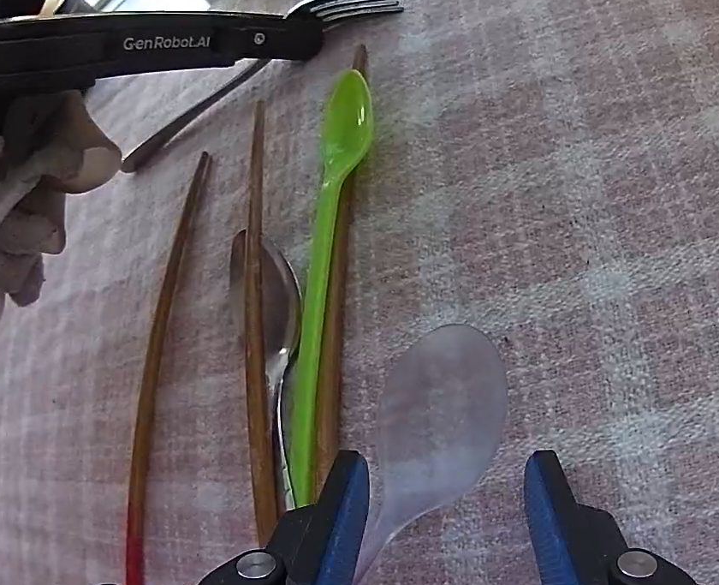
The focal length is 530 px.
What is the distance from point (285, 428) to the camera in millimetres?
159

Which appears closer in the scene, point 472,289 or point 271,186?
point 472,289

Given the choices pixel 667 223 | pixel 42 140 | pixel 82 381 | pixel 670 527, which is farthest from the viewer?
pixel 82 381

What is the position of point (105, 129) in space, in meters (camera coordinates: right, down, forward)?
(-0.187, -0.118, 0.339)

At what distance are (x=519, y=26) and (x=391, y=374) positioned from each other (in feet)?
0.43

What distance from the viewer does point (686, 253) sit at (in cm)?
11.4

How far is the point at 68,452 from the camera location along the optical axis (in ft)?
0.80

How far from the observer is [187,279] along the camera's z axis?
21.9 centimetres

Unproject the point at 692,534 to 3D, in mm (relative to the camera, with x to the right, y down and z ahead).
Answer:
(74, 55, 92)

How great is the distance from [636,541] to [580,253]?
0.246ft

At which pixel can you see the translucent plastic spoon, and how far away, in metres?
[436, 414], 0.138 metres

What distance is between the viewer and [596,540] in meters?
0.08

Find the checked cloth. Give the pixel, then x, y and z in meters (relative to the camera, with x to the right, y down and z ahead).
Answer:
[714, 187], at (0.091, -0.030, 0.114)

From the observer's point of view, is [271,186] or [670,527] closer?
[670,527]

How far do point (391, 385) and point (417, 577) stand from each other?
0.06 meters

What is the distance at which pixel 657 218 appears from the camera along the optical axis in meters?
0.12

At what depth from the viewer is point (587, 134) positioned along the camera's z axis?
139mm

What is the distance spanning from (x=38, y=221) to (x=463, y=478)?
178 mm

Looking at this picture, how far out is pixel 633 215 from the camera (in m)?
0.12
